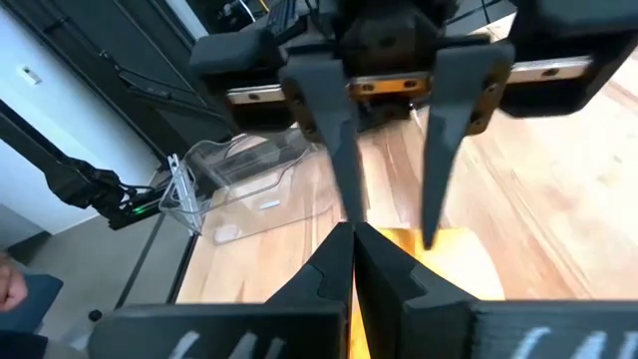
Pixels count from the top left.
- point (320, 49) depth value: 157 mm
- range to point (522, 273): 291 mm
- point (270, 88) distance to camera: 162 mm
- range point (59, 272) to point (18, 51): 1644 mm
- point (258, 258) ↔ point (522, 273) distance: 321 mm
